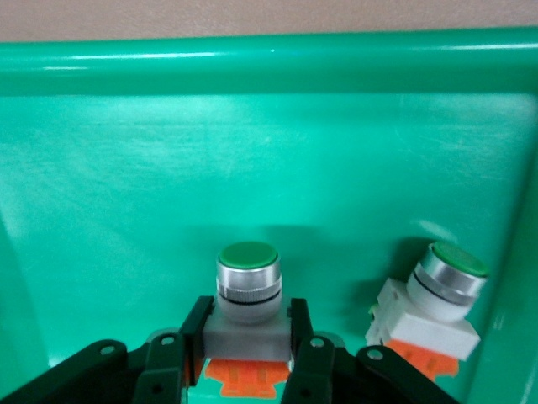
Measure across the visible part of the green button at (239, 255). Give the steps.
Actual size ≈ 2.5 cm
Endpoints: (219, 255), (277, 255)
Size in the image = 277 - 219 = 58 px
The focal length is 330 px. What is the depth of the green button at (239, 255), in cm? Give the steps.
Distance = focal length × actual size / size in the image = 330 × 2.5 / 58 = 14.2 cm
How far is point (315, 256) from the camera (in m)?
0.173
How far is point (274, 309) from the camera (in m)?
0.139
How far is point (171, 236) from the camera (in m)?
0.177
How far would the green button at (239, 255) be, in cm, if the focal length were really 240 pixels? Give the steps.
Distance = focal length × actual size / size in the image = 240 × 2.5 / 58 = 10.3 cm
